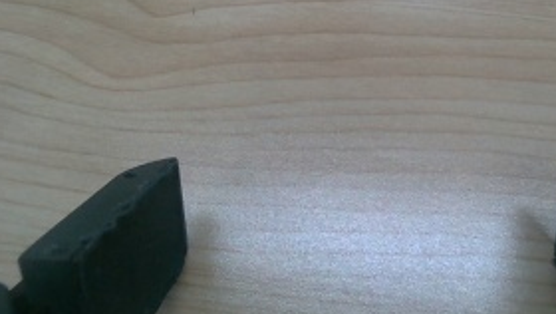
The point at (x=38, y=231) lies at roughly 11.2 centimetres from the camera.
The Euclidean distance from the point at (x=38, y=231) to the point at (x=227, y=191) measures 4.6 centimetres.
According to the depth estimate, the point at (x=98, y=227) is 6.6 centimetres from the camera.
